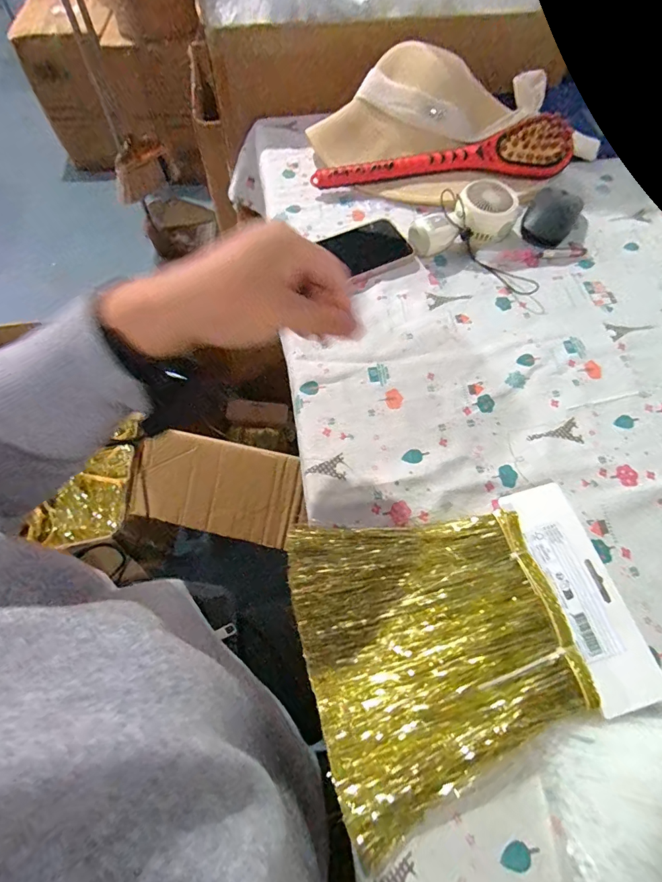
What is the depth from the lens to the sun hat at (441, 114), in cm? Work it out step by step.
Edges: (328, 116), (535, 116)
Real size across the line of sight ≈ 26.9 cm
Size in pixels = 535 - 328 = 207 px
Focal length ≈ 420 px
Depth = focal length × real size / size in pixels = 420 × 26.9 / 207 = 54.6 cm
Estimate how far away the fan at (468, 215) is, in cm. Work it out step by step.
Edges: (407, 233), (520, 204)
Real size across the line of sight ≈ 13.7 cm
Size in pixels = √((520 - 407)² + (233 - 204)²) = 117 px
Depth = focal length × real size / size in pixels = 420 × 13.7 / 117 = 49.2 cm
